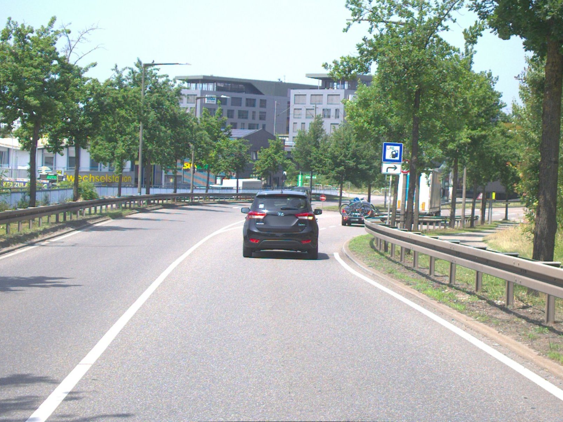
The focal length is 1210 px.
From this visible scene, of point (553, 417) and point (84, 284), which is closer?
point (553, 417)

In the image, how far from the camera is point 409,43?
2716cm

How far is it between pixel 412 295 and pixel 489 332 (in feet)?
15.7

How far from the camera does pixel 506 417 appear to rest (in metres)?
8.23

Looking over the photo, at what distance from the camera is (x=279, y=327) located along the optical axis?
13.5 metres

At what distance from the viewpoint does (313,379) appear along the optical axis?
9.79 metres

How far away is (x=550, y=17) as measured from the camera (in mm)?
16122

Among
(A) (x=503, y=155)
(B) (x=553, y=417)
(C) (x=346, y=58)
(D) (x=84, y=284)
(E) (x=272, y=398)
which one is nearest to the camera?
(B) (x=553, y=417)

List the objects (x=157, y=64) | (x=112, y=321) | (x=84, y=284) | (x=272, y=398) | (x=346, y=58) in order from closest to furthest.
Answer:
1. (x=272, y=398)
2. (x=112, y=321)
3. (x=84, y=284)
4. (x=346, y=58)
5. (x=157, y=64)

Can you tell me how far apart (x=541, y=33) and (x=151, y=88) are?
5127 cm

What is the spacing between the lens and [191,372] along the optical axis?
10.1m

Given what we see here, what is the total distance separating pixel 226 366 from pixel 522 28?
27.2 ft

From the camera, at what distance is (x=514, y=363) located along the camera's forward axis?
10987mm

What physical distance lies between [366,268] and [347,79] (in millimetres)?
5368

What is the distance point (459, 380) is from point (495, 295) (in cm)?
728

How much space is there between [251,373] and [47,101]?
28747 millimetres

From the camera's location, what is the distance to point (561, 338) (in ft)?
40.8

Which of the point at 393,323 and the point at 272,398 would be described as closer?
the point at 272,398

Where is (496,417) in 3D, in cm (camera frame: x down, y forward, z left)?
(141, 826, -147)

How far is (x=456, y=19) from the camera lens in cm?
2777

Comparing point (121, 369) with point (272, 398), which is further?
point (121, 369)

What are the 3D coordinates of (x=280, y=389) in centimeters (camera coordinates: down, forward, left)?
(137, 934, 1)

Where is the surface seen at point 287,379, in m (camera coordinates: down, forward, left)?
(1.37, 9.80, -0.05)
